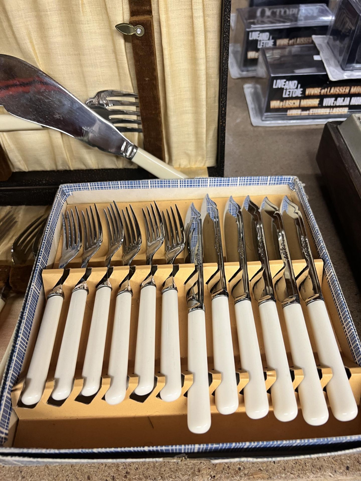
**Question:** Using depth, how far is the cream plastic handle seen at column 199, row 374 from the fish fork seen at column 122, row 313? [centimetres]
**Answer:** 8

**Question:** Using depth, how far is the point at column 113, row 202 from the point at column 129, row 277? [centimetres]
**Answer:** 12

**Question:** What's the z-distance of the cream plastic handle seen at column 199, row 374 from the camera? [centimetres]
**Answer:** 33

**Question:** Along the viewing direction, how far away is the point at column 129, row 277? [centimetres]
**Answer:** 39

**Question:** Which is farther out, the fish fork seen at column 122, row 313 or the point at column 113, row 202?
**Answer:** point at column 113, row 202

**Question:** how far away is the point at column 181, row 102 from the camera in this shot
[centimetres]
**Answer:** 50

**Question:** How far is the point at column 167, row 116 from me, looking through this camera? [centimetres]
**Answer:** 51

